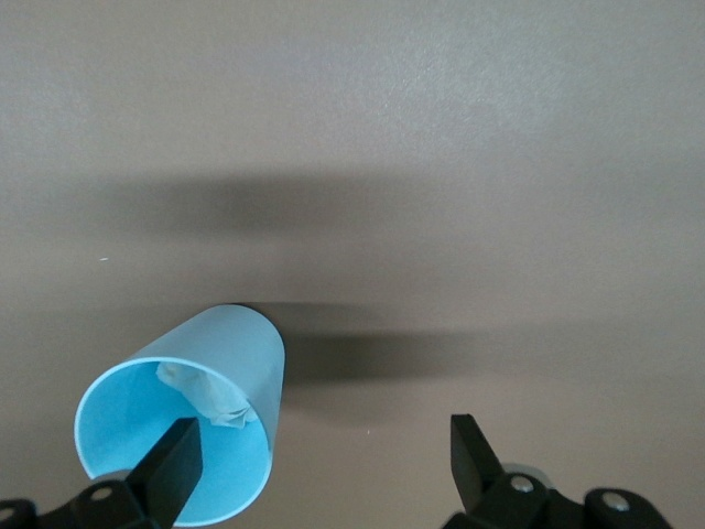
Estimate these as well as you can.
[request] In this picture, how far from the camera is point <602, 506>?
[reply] Around 0.094 m.
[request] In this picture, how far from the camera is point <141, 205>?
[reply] Around 0.222 m.
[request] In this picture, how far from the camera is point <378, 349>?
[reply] Around 0.239 m.
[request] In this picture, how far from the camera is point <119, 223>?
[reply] Around 0.225 m.
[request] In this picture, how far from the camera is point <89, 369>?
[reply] Around 0.250 m.
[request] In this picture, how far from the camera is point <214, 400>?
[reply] Around 0.225 m.
